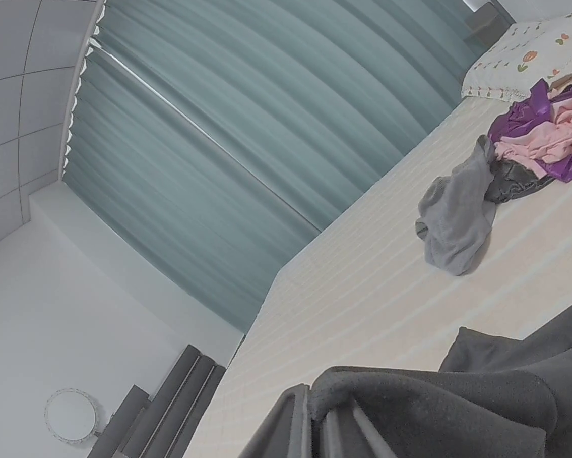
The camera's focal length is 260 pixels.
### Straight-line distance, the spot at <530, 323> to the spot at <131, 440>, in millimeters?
Best guess: 2608 mm.

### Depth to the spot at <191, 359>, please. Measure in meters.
Looks like 2.367 m.

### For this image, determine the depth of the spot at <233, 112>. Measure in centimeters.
Depth: 170.4 cm.

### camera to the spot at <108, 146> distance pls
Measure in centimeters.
I'd estimate 215.1 cm.

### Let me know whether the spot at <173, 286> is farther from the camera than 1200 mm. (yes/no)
yes

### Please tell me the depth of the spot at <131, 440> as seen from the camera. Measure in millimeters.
The spot at <131, 440> sits about 1557 mm away.

